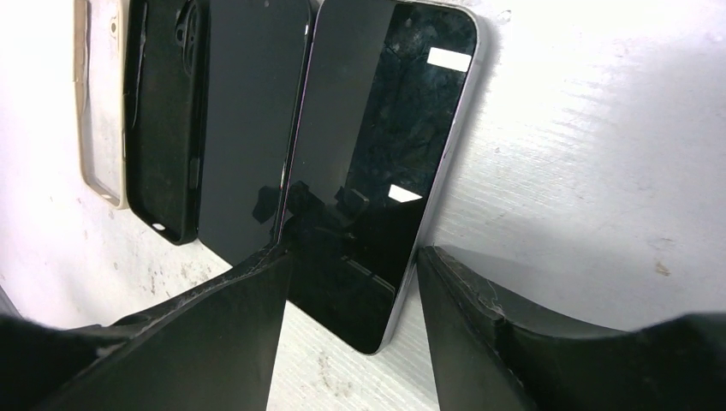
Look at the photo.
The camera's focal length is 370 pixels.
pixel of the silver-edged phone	377,155
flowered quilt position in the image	no flowered quilt in this image
